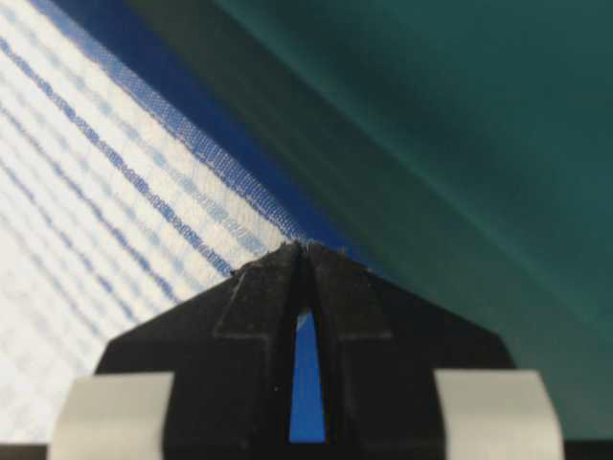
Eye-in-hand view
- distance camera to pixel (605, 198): 20.2 centimetres.
